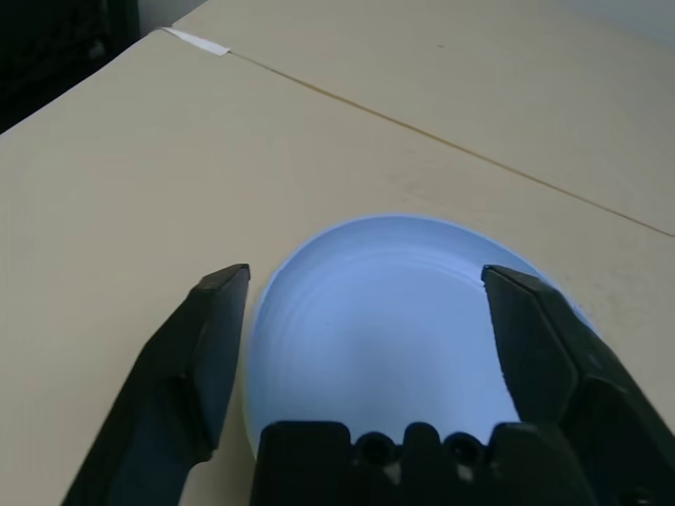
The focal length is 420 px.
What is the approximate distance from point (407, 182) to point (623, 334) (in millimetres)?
189

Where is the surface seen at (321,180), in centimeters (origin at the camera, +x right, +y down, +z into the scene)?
(-1.3, -5.4, 30.7)

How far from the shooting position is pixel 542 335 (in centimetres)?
9.0

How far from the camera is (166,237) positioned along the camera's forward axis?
0.240 metres

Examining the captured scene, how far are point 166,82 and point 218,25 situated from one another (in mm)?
125

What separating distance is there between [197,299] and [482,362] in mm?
177

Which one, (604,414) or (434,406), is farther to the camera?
(434,406)

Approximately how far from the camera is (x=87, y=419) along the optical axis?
0.565 feet

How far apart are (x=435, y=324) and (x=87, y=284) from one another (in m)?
0.186

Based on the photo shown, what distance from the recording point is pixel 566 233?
34.6cm

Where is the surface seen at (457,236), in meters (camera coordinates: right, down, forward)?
(0.075, -0.011, 0.265)

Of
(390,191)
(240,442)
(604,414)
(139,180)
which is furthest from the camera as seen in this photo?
(390,191)

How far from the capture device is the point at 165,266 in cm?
22.8

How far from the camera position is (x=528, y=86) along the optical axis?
0.519 metres

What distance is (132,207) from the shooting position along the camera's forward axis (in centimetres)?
24.7

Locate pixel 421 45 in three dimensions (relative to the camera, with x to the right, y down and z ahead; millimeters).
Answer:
(102, -259, 515)

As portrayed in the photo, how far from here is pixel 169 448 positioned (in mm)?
76

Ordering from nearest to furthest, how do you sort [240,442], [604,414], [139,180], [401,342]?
[604,414] < [240,442] < [401,342] < [139,180]

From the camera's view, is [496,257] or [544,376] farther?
[496,257]

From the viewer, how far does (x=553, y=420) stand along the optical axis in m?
0.083

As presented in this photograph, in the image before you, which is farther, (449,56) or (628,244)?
(449,56)

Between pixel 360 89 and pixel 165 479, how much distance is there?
395 mm

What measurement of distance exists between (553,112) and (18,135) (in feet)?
1.704
